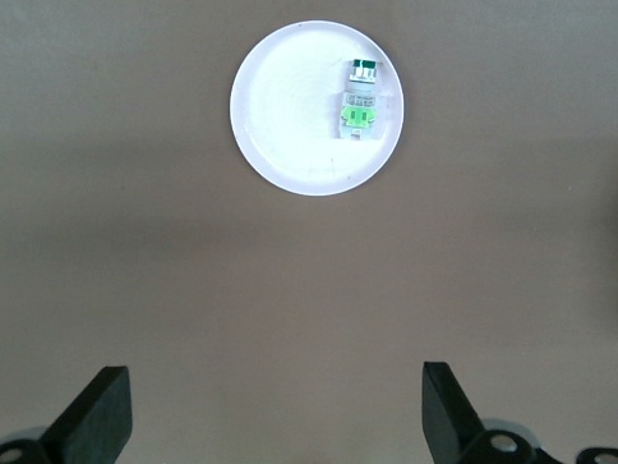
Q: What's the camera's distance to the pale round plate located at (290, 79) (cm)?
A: 53.3 cm
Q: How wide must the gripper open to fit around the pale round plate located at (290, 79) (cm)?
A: 18.5 cm
